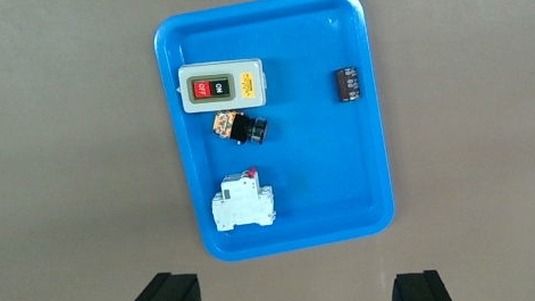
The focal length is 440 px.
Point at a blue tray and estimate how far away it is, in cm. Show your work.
Location: (323, 156)
Edges: (254, 3), (300, 248)
Size in the image = √((300 - 254)² + (248 - 3)²) = 249 px
Real size ≈ 33.1 cm
Distance from the camera = focal length · real size / size in the image = 440 · 33.1 / 249 = 58.5 cm
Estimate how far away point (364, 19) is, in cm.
56.0
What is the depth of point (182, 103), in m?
0.560
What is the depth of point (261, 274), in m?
0.642
